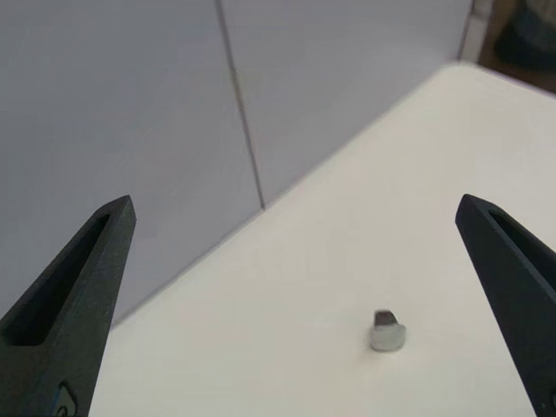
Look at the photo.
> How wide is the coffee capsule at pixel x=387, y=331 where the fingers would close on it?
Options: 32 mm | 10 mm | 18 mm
32 mm
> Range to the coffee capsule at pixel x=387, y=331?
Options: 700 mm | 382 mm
382 mm
